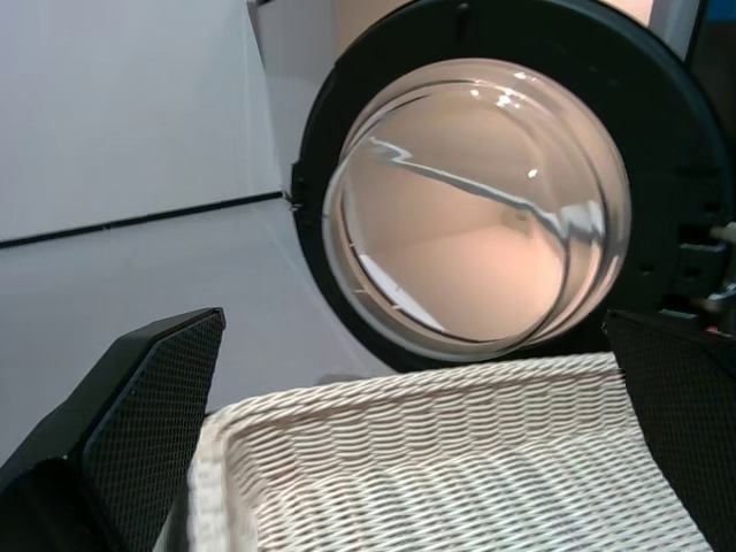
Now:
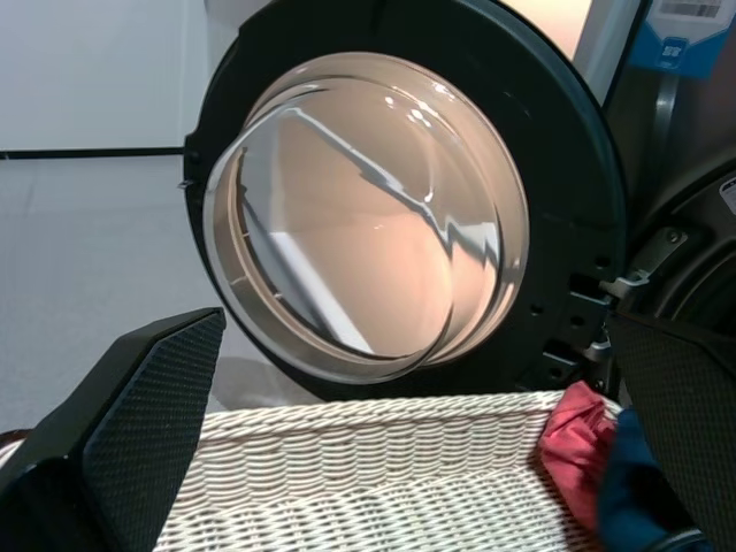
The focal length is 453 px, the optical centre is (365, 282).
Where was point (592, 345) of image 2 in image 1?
[711, 296]
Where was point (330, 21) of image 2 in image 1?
[417, 39]
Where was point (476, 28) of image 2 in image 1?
[554, 16]
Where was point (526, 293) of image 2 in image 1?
[633, 257]
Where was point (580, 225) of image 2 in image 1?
[681, 177]
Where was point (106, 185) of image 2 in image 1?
[196, 238]
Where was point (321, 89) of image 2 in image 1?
[415, 98]
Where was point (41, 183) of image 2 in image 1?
[143, 243]
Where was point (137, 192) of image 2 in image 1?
[224, 240]
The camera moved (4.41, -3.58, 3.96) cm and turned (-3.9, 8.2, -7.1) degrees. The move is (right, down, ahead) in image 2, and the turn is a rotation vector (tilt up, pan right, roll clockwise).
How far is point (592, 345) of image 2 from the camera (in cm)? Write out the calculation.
Match in image 1: (711, 296)
Lens distortion: small
Without the rotation = (711, 296) rotated by (3.9, -8.2, 7.1) degrees = (615, 300)
Shift in y = 300 - 345 = -45 px
Pixels from centre = 300 - 282 = 18 px
Depth = (focal length × move down - pixels from centre × move ahead) / shift = (453 × (-3.58) - 18 × 3.96) / (-45) = (-1621.74 - 71.28) / (-45) = -1693.02 / (-45) = 37.6 cm
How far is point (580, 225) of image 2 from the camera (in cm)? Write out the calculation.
Match in image 1: (681, 177)
Lens distortion: small
Without the rotation = (681, 177) rotated by (3.9, -8.2, 7.1) degrees = (608, 188)
Shift in y = 188 - 225 = -37 px
Pixels from centre = 188 - 282 = -94 px
Depth = (focal length × move down - pixels from centre × move ahead) / shift = (453 × (-3.58) - (-94) × 3.96) / (-37) = (-1621.74 - (-372.24)) / (-37) = -1249.5 / (-37) = 33.8 cm
